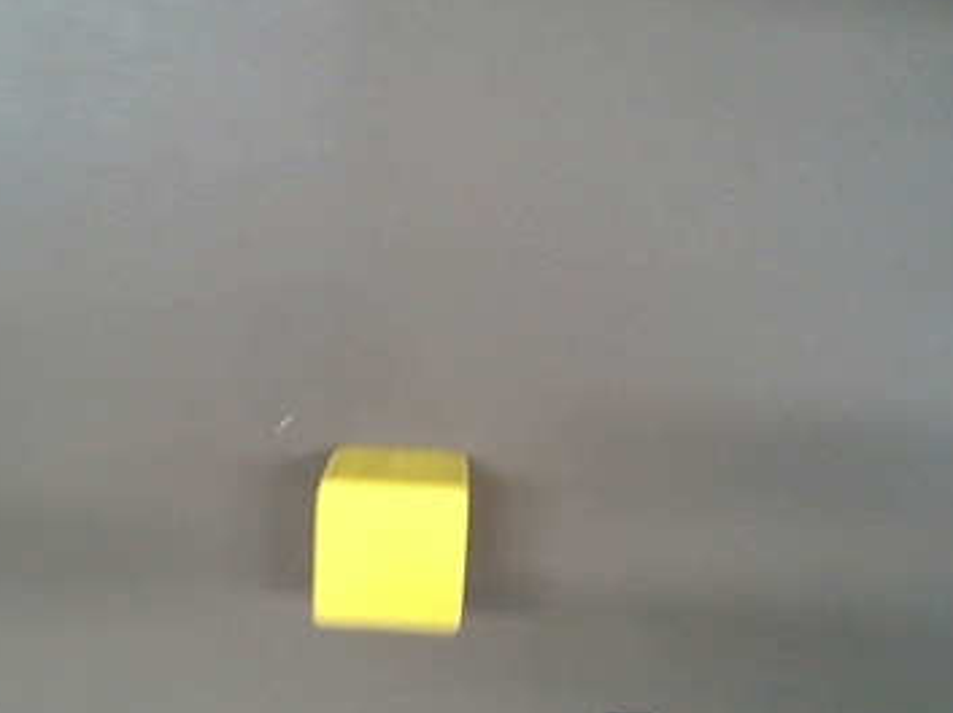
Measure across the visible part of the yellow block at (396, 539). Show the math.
Real span ≈ 4.8 cm
Endpoints: (318, 535), (466, 543)
Span in the image = √((466 - 318)² + (543 - 535)²) = 148 px
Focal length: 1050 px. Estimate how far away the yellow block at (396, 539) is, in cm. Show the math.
Distance from the camera = focal length · real span / span in the image = 1050 · 4.8 / 148 = 34.1 cm
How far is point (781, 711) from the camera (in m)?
0.385
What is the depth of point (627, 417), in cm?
37.5
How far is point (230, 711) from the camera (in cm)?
40.7
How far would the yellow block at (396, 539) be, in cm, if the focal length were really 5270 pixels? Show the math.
Distance from the camera = focal length · real span / span in the image = 5270 · 4.8 / 148 = 170.9 cm
